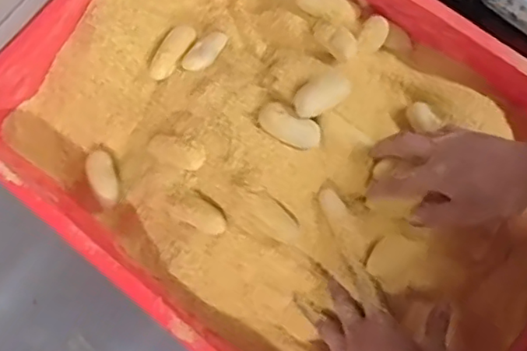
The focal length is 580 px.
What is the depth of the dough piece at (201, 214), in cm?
58.0
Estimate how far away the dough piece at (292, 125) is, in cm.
57.3
